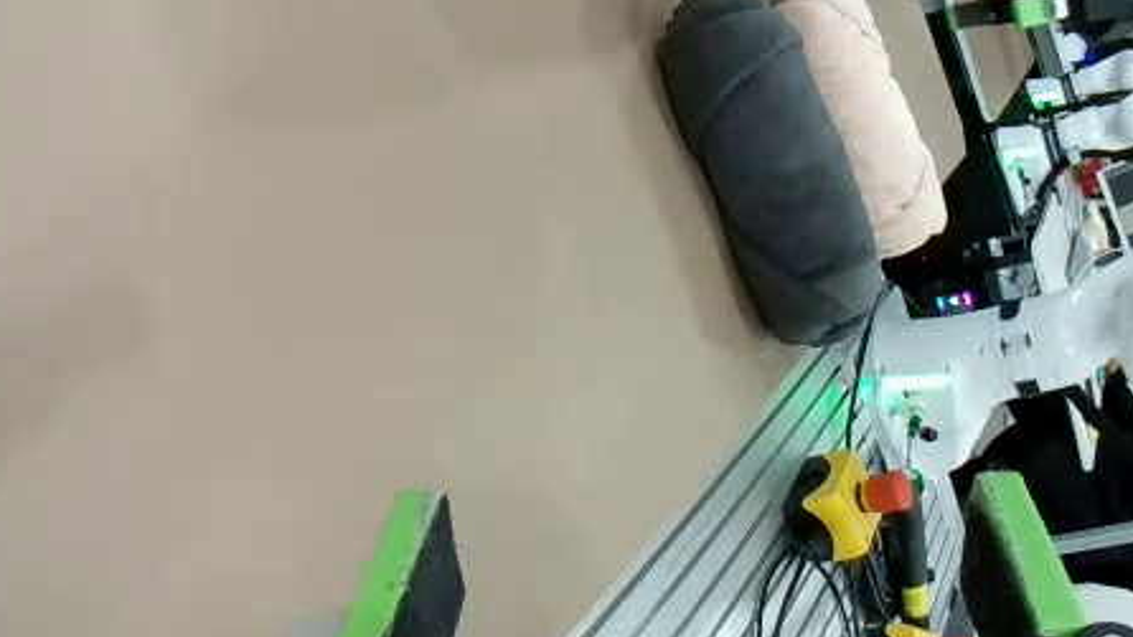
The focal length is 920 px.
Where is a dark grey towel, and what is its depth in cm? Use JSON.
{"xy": [745, 102], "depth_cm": 48.2}
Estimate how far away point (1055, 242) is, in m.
2.332
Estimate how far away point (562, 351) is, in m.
0.381
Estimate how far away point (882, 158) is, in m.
0.650
